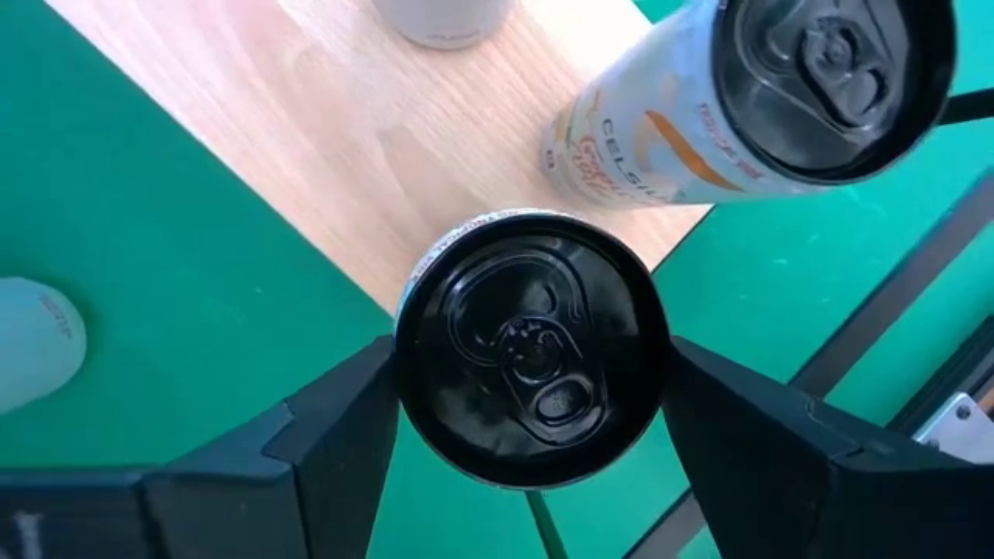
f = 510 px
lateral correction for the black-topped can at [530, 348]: 0.004 m left
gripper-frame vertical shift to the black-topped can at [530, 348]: 0.008 m up
